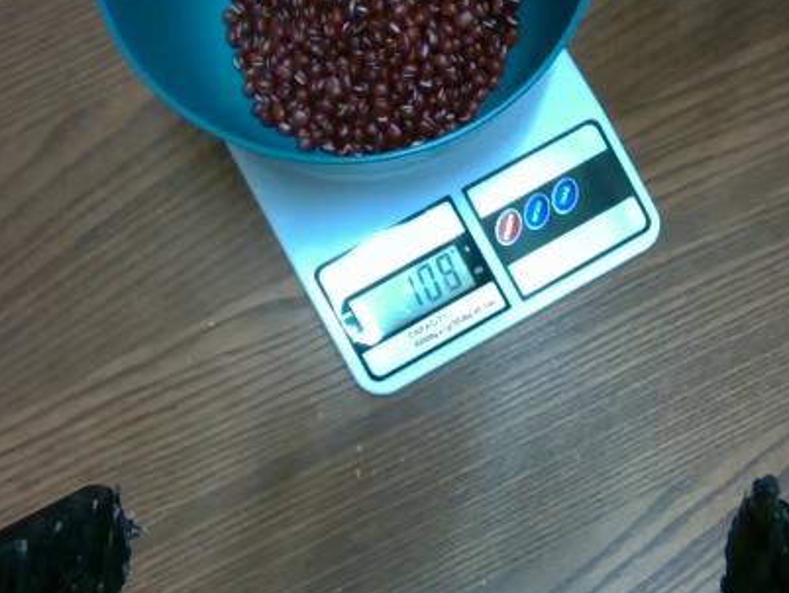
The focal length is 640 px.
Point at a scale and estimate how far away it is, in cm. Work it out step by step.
Pixel: (446, 238)
Endpoints: (298, 277), (602, 113)
Apparent size = sqrt((602 - 298)^2 + (277 - 113)^2) = 345 px
Actual size: about 15.1 cm
Depth = focal length * actual size / apparent size = 640 * 15.1 / 345 = 28.0 cm
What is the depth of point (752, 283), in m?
0.295
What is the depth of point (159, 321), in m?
0.291
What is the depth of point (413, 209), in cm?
27.6
